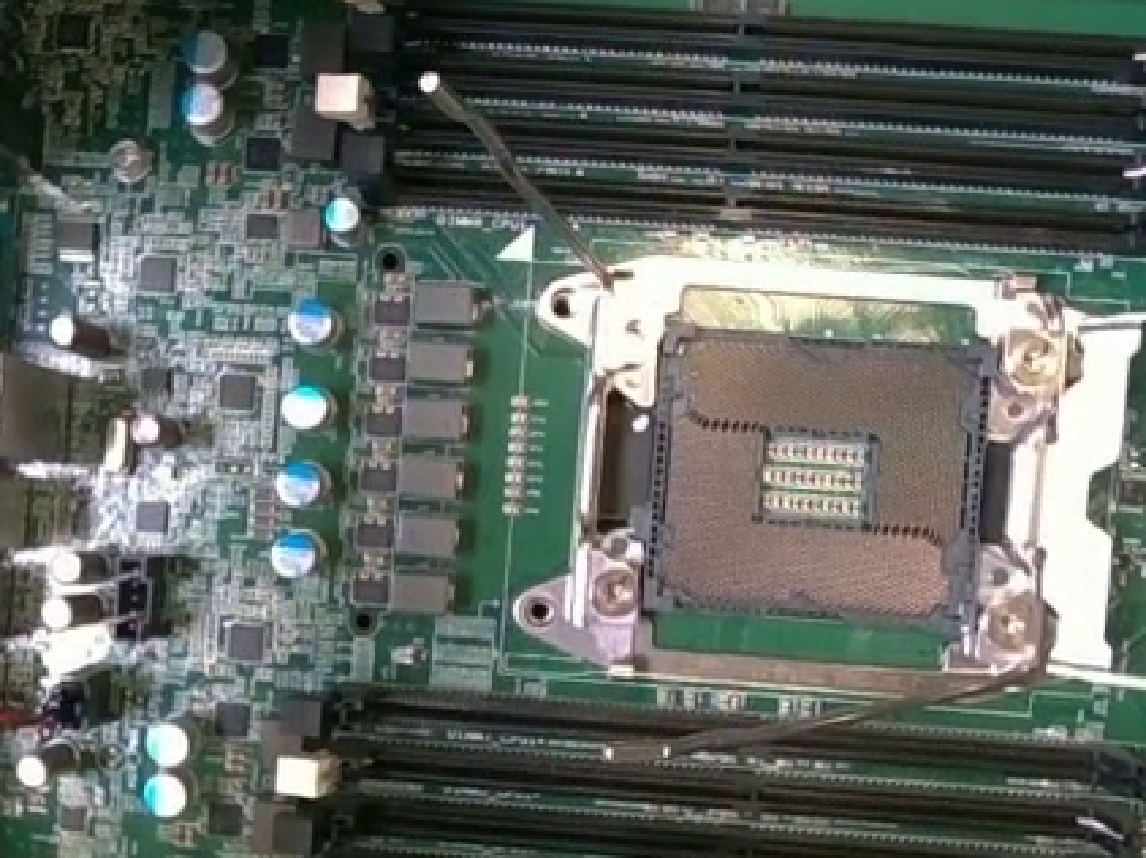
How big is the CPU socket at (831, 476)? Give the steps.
Physical size: about 8.7 cm
Opposite edges: (580, 461), (1087, 493)
Size in pixels = sqrt((1087 - 580)^2 + (493 - 461)^2) = 508 px
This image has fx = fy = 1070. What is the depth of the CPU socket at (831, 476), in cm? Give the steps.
Distance = focal length * physical size / size in pixels = 1070 * 8.7 / 508 = 18.3 cm
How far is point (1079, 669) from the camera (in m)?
0.178
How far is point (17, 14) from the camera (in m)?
0.200
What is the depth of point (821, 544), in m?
0.193
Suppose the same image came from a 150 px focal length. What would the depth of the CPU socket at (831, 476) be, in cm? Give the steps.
Distance = focal length * physical size / size in pixels = 150 * 8.7 / 508 = 2.6 cm
